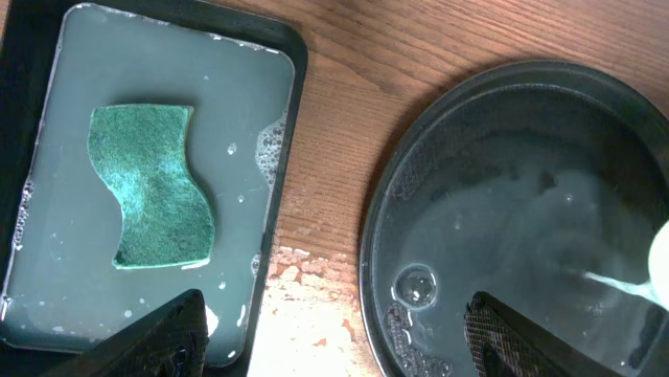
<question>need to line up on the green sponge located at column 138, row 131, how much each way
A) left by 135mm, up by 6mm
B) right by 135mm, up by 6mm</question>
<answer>A</answer>
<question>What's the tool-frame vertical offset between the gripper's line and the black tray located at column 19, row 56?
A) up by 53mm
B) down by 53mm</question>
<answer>A</answer>
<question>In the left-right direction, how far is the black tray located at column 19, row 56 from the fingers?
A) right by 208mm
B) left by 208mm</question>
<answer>B</answer>
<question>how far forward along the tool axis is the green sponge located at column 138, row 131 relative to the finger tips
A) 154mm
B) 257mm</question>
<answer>A</answer>
